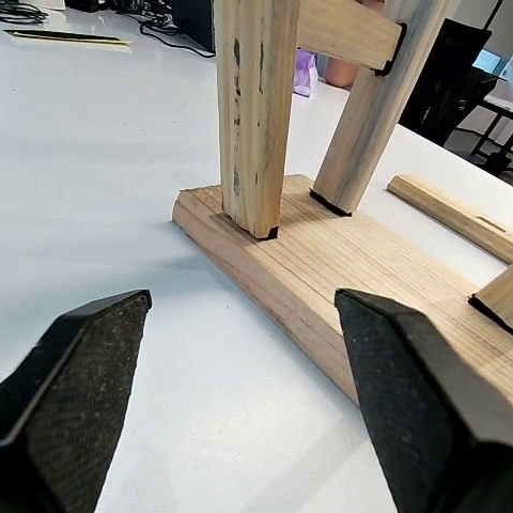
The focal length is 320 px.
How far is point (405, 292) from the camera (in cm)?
19.7
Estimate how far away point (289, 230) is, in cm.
22.2
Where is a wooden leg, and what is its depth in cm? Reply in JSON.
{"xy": [255, 31], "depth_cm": 14.6}
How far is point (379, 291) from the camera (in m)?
0.19
